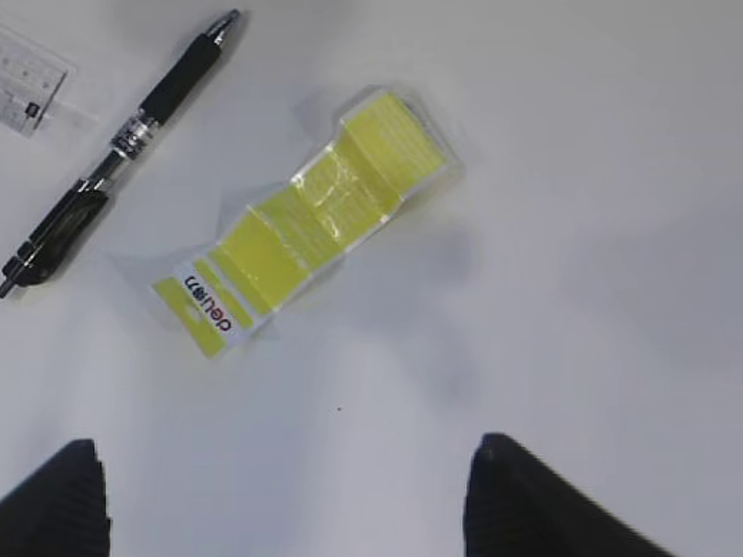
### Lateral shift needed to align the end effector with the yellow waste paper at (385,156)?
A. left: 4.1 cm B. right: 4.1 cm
B

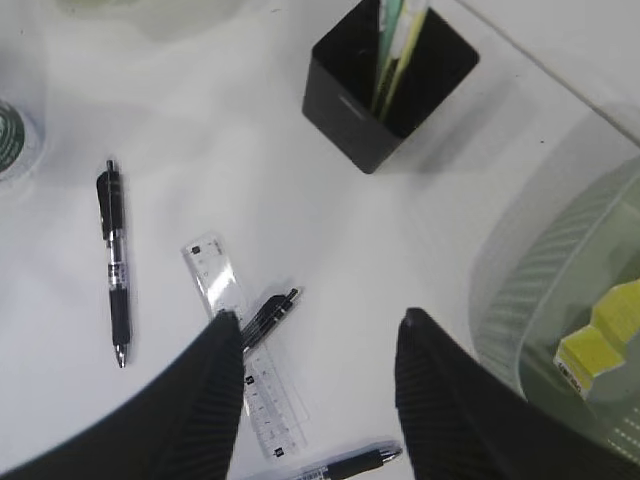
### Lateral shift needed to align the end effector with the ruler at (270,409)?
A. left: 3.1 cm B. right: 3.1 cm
A

